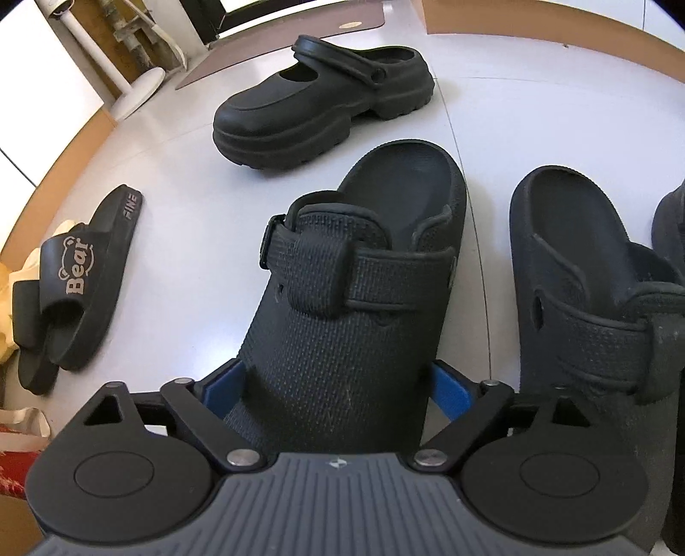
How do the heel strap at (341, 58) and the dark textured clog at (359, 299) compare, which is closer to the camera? the dark textured clog
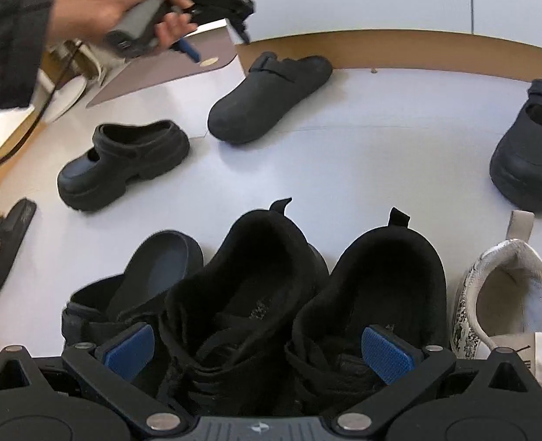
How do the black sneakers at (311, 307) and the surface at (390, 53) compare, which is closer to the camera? the black sneakers at (311, 307)
